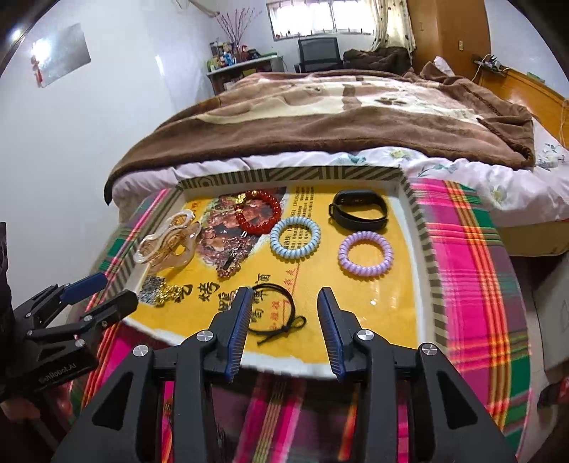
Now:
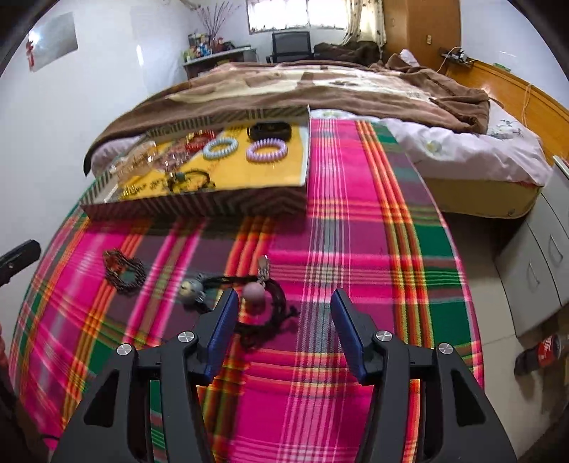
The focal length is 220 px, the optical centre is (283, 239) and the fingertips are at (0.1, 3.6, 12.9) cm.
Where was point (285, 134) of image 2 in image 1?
[382, 218]
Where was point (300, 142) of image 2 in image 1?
[400, 232]
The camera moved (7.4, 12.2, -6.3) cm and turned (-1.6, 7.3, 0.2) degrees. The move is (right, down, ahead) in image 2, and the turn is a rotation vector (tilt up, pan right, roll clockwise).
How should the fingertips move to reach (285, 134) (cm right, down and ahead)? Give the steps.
Match in image 1: (382, 218)
Lens distortion: too large to triangulate
Depth ≈ 28.6 cm
Right of the camera ≈ 0.4 cm
Down from the camera ≈ -14.8 cm
Offset = (right, down, depth) - fingertips = (0.4, -14.8, 28.6) - (0.1, 3.6, 12.9) = (0.3, -18.4, 15.7) cm
Would the fingertips close on that exact spot? no
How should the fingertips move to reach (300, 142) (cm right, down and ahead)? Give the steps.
Match in image 1: (400, 232)
Lens distortion: too large to triangulate
Depth ≈ 28.6 cm
Right of the camera ≈ 2.5 cm
Down from the camera ≈ -13.5 cm
Offset = (right, down, depth) - fingertips = (2.5, -13.5, 28.6) - (0.1, 3.6, 12.9) = (2.4, -17.1, 15.7) cm
Would the fingertips close on that exact spot? no
